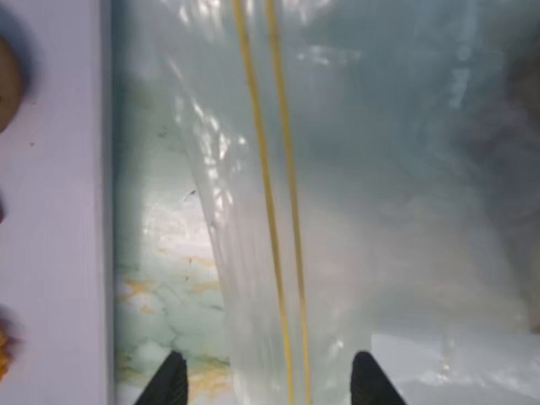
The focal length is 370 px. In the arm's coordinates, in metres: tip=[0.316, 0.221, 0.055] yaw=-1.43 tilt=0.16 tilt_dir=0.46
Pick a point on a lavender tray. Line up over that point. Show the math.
Lavender tray: at (53, 184)
Spot straight below the gripper: (267, 275)
Error right in the picture ≈ -0.075 m
Error up in the picture ≈ 0.032 m
Picture right, in the arm's axes = (cos(yaw), sin(yaw)) = (cos(-1.43), sin(-1.43)) = (0.140, -0.990)
Picture up, in the arm's axes = (-sin(yaw), cos(yaw)) = (0.990, 0.140)
Move = error right × picture right + error up × picture up = -0.075 × (0.140, -0.990) + 0.032 × (0.990, 0.140) = (0.021, 0.079) m
Goal = tip + move = (0.316, 0.221) + (0.021, 0.079) = (0.337, 0.300) m
Length of the move = √(0.021² + 0.079²) = 0.082 m
Lined up before moving (within 0.02 m)? 0.082 ≥ 0.02, so no
